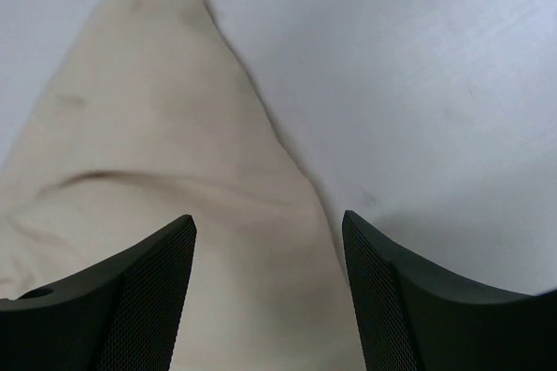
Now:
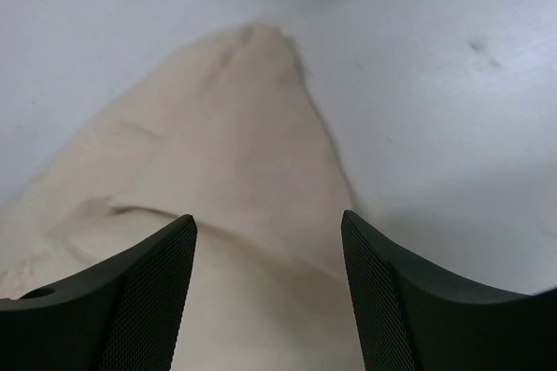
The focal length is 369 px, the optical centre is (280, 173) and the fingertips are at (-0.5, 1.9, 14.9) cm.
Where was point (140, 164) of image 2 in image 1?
[80, 136]
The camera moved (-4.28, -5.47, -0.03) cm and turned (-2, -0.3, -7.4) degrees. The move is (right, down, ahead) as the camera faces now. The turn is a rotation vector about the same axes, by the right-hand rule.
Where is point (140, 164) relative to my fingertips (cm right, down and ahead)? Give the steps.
Match in image 1: (80, 136)
Lens distortion: small
Without the rotation = (80, 136) rotated by (2, 0.3, 7.4) degrees = (89, 98)
Parallax in y = 98 − 164 = -66 px
Pixels from centre = 98 − 173 = -75 px
Depth = (focal length × move down − pixels from centre × move ahead) ÷ parallax = (369 × (-5.47) − (-75) × (-0.03)) ÷ (-66) = (-2018.43 − 2.25) ÷ (-66) = -2020.68 ÷ (-66) = 30.6 cm
Right of the camera = (x − centre x) × depth ÷ focal length = (140 − 280) × 30.6 ÷ 369 = -11.6 cm
Down from the camera = (y − centre y) × depth ÷ focal length = (164 − 173) × 30.6 ÷ 369 = -0.7 cm
Offset = (right, down, depth) − fingertips = (-11.6, -0.7, 30.6) − (-0.5, 1.9, 14.9) = (-11.1, -2.6, 15.7) cm
Between the fingers? no
